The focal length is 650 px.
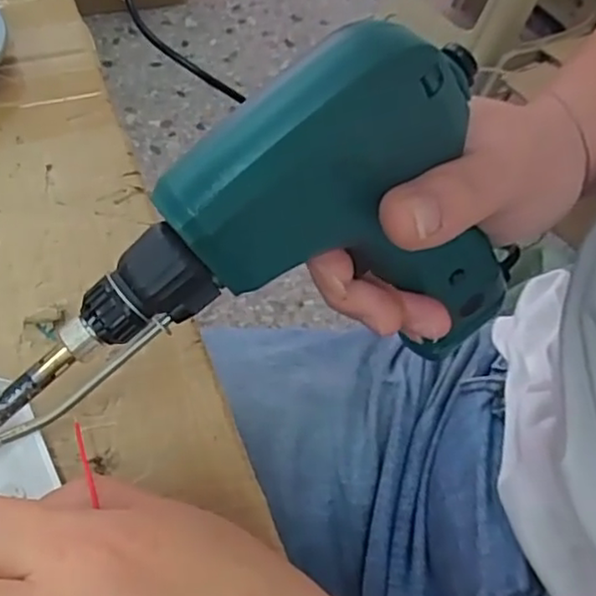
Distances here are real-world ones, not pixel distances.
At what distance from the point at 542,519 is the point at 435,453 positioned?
0.296 ft

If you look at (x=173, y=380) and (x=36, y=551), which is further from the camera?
(x=173, y=380)

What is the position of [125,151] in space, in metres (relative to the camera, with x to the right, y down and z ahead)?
(-0.080, -0.067, 0.287)

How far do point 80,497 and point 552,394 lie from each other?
0.855 ft

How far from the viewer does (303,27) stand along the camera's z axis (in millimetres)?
1770

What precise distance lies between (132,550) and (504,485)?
0.736ft

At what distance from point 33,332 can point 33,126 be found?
11.1 cm

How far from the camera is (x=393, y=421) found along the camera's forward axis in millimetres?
411

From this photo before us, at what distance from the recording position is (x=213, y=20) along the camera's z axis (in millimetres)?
1729

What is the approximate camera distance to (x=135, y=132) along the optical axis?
139.9 centimetres

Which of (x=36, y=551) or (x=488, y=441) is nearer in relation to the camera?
(x=36, y=551)

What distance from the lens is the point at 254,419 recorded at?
0.406 metres

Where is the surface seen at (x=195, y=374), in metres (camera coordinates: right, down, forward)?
(-0.039, 0.028, 0.236)

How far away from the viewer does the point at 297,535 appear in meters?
0.391

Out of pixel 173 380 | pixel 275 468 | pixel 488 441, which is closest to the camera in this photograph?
pixel 173 380

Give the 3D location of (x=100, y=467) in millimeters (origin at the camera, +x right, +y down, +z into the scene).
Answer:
(-67, 57, 211)

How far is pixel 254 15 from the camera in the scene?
175.4 centimetres

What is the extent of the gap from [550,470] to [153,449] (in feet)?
0.600

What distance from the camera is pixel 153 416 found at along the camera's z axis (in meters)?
0.224

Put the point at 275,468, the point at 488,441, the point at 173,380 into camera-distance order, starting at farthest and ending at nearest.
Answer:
the point at 275,468, the point at 488,441, the point at 173,380

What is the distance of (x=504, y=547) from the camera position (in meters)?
0.320

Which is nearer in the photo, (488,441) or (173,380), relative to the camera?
(173,380)

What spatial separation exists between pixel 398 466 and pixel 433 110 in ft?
0.791
